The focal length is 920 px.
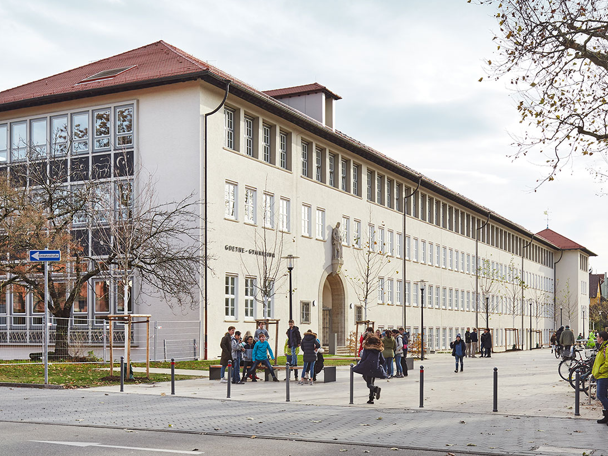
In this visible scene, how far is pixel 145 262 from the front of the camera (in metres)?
30.8

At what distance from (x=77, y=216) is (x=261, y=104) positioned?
9612 millimetres

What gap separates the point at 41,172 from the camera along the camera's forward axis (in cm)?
3360

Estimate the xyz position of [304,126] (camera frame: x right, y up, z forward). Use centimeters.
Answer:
(2, 474, 4313)

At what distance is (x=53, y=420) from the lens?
557 inches

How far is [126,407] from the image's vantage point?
16726 mm

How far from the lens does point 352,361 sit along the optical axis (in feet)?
126

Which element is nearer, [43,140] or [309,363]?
[309,363]

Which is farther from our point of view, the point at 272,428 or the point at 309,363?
the point at 309,363

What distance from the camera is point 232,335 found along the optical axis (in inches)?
961

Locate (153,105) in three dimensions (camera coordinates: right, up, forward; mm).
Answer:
(-5872, 4779, 35975)

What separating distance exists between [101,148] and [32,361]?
960cm

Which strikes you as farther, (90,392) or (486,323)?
(486,323)

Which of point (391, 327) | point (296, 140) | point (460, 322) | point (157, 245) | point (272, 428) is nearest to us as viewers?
point (272, 428)

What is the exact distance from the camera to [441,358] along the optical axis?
154 ft

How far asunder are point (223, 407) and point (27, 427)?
15.2 ft

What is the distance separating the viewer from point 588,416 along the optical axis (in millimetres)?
15926

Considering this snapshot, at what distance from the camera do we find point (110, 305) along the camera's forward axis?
34860mm

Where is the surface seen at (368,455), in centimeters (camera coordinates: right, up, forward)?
(75, -264, 1078)

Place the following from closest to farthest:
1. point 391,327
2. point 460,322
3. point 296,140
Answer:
point 296,140 < point 391,327 < point 460,322

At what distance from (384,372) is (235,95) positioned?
15445 millimetres

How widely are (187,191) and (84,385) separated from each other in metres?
14.4

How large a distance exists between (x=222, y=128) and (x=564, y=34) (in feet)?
69.6
